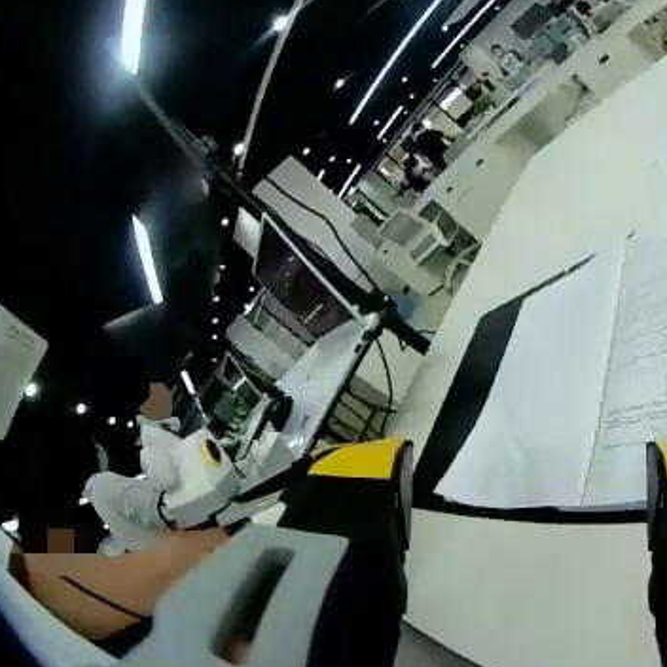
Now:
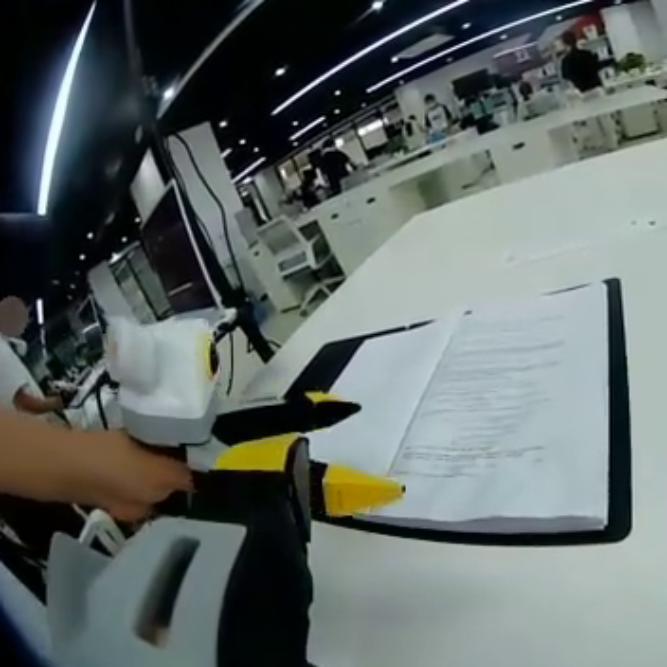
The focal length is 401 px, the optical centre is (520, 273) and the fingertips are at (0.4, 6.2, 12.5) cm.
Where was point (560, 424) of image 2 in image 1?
out of view
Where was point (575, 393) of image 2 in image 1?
out of view
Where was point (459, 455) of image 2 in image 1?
out of view
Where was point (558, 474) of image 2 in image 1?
out of view
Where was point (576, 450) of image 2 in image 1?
out of view
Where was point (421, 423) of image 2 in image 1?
[619, 379]
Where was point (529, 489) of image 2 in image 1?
out of view
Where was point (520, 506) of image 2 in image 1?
out of view
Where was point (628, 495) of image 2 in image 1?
out of view
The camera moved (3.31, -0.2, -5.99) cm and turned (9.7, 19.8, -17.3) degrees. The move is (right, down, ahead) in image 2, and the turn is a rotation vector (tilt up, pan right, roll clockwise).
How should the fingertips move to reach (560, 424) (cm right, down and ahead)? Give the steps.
In image 1: out of view, so can't triangulate
Depth ≈ 29.2 cm
Right of the camera ≈ 3.1 cm
Down from the camera ≈ 11.6 cm
Offset = (right, down, depth) - fingertips = (3.1, 11.6, 29.2) - (0.4, 6.2, 12.5) = (2.7, 5.4, 16.7) cm
Between the fingers? no
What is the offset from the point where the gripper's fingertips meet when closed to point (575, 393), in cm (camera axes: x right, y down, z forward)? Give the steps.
In image 1: out of view, so can't triangulate
Depth ≈ 32.0 cm
Right of the camera ≈ 4.6 cm
Down from the camera ≈ 9.9 cm
Offset = (right, down, depth) - fingertips = (4.6, 9.9, 32.0) - (0.4, 6.2, 12.5) = (4.2, 3.7, 19.5) cm
Between the fingers? no
